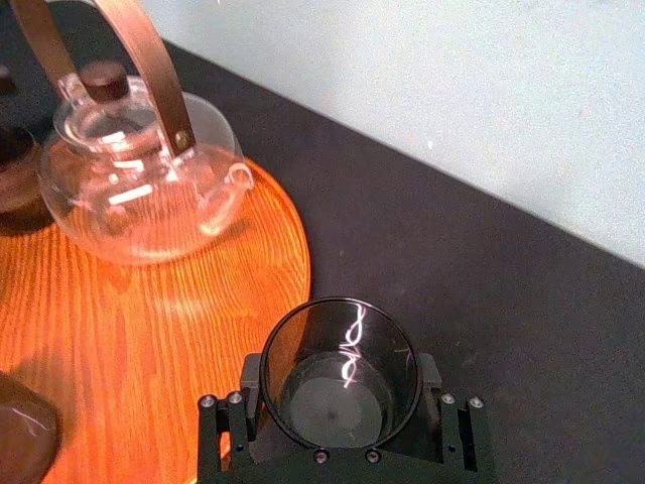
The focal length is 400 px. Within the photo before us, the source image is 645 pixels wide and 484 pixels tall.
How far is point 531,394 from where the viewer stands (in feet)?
0.770

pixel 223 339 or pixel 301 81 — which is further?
pixel 301 81

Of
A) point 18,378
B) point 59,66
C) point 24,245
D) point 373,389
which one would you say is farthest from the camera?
point 24,245

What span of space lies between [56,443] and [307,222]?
21.6 centimetres

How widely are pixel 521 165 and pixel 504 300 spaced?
11.5 centimetres

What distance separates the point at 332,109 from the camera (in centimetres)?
42.1

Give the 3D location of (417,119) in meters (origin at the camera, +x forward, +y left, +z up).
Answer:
(0.357, -0.084, 0.116)

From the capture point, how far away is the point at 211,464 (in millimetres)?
134

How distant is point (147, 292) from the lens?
11.06 inches

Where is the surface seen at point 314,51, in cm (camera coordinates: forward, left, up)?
(39.0, 1.0, 19.4)

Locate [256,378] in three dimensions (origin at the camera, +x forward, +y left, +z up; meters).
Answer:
(0.165, 0.028, -0.054)

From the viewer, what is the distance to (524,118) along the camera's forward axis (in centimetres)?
29.2

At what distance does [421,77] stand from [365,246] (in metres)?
0.151

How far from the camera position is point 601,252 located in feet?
0.995

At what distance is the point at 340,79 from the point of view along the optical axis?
15.30 inches

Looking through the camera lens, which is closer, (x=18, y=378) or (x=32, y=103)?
(x=18, y=378)

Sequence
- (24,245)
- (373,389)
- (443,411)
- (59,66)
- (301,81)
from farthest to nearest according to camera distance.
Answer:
(301,81) → (24,245) → (59,66) → (373,389) → (443,411)

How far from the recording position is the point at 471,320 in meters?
0.267

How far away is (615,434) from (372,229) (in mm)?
200

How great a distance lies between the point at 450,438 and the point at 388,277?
0.505 ft

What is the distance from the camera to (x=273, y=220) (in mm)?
324

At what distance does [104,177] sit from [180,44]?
0.391 meters

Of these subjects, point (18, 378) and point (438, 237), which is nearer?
point (18, 378)
